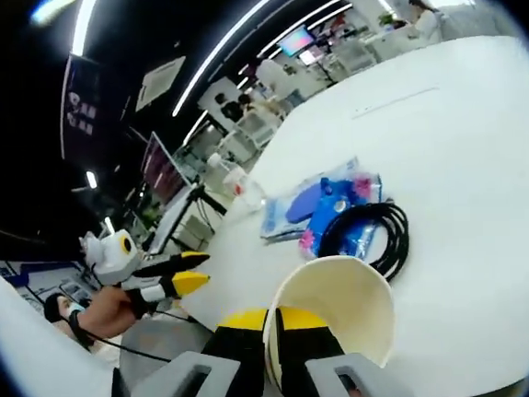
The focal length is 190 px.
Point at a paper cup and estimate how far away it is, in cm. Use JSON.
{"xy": [338, 288], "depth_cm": 11.1}
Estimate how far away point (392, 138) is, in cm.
29.6
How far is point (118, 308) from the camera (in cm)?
20.3
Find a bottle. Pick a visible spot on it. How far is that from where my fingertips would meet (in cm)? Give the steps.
Where the fingertips would meet: at (285, 293), depth ≈ 12.8 cm
Bottle: at (237, 180), depth ≈ 45.3 cm
Ahead = object depth - fingertip depth = 45.3 - 12.8 = 32.5 cm
Right of the fingertips ≈ -8.5 cm
Down from the fingertips ≈ -13.5 cm
Total distance = √(ahead² + right² + down²) = √(32.5² + (-8.5)² + (-13.5)²) = 36.2 cm
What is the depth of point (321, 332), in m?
0.07
